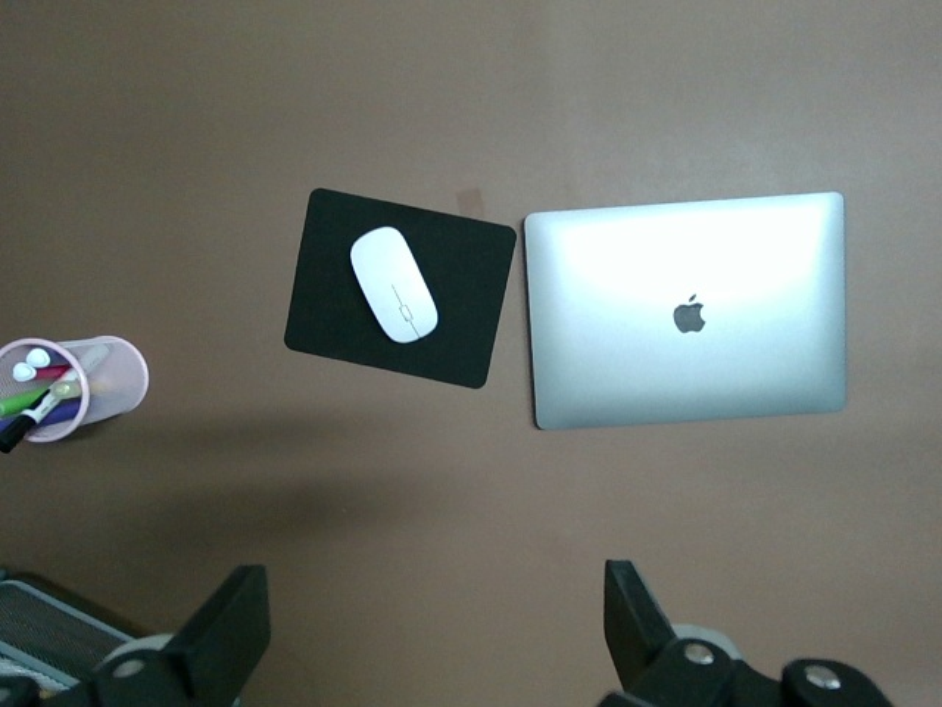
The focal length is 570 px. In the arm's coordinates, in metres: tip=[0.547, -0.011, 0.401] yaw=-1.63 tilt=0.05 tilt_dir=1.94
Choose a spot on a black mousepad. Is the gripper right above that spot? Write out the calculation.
Black mousepad: pixel (462, 254)
Going straight down, the gripper lands at: (484, 378)
Gap right in the image ≈ -0.019 m
Gap up in the image ≈ 0.121 m
Image right, in the arm's axes = (cos(yaw), sin(yaw)) = (cos(-1.63), sin(-1.63)) = (-0.059, -0.998)
Image up, in the arm's axes = (-sin(yaw), cos(yaw)) = (0.998, -0.059)
Move = gap right × image right + gap up × image up = -0.019 × (-0.059, -0.998) + 0.121 × (0.998, -0.059) = (0.122, 0.012) m
Goal = tip + move = (0.547, -0.011) + (0.122, 0.012) = (0.669, 0.001) m
Length of the move = √(0.122² + 0.012²) = 0.123 m
Lined up (within 0.02 m)? 0.123 ≥ 0.02, so no
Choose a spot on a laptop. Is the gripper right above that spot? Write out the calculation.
Laptop: pixel (674, 312)
Going straight down, the gripper lands at: (484, 378)
Gap right in the image ≈ 0.184 m
Gap up in the image ≈ 0.062 m
Image right, in the arm's axes = (cos(yaw), sin(yaw)) = (cos(-1.63), sin(-1.63)) = (-0.059, -0.998)
Image up, in the arm's axes = (-sin(yaw), cos(yaw)) = (0.998, -0.059)
Move = gap right × image right + gap up × image up = 0.184 × (-0.059, -0.998) + 0.062 × (0.998, -0.059) = (0.051, -0.187) m
Goal = tip + move = (0.547, -0.011) + (0.051, -0.187) = (0.598, -0.198) m
Length of the move = √(0.051² + (-0.187)²) = 0.194 m
Lined up (within 0.02 m)? 0.194 ≥ 0.02, so no
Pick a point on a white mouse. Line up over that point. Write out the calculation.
White mouse: pixel (390, 280)
Going straight down, the gripper lands at: (484, 378)
Gap right in the image ≈ -0.086 m
Gap up in the image ≈ 0.096 m
Image right, in the arm's axes = (cos(yaw), sin(yaw)) = (cos(-1.63), sin(-1.63)) = (-0.059, -0.998)
Image up, in the arm's axes = (-sin(yaw), cos(yaw)) = (0.998, -0.059)
Move = gap right × image right + gap up × image up = -0.086 × (-0.059, -0.998) + 0.096 × (0.998, -0.059) = (0.101, 0.080) m
Goal = tip + move = (0.547, -0.011) + (0.101, 0.080) = (0.648, 0.069) m
Length of the move = √(0.101² + 0.080²) = 0.129 m
Lined up to begin with (within 0.02 m)? 0.129 ≥ 0.02, so no
